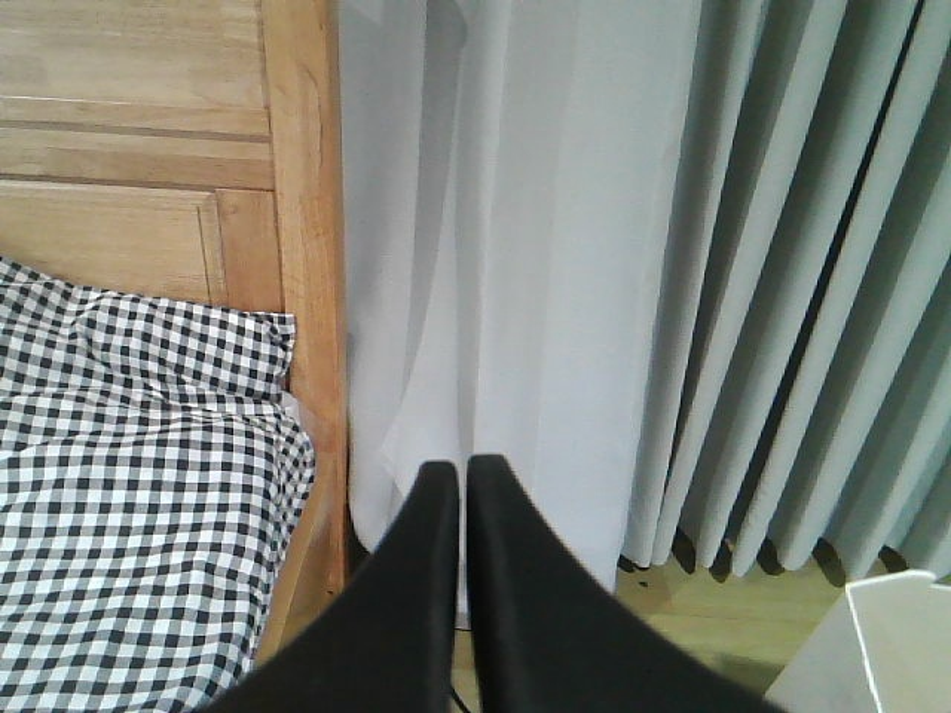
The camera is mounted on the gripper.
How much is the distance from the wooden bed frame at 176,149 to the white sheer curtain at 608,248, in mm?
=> 511 millimetres
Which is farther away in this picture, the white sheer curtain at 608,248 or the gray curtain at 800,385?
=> the gray curtain
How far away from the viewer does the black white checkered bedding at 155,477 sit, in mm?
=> 696 millimetres
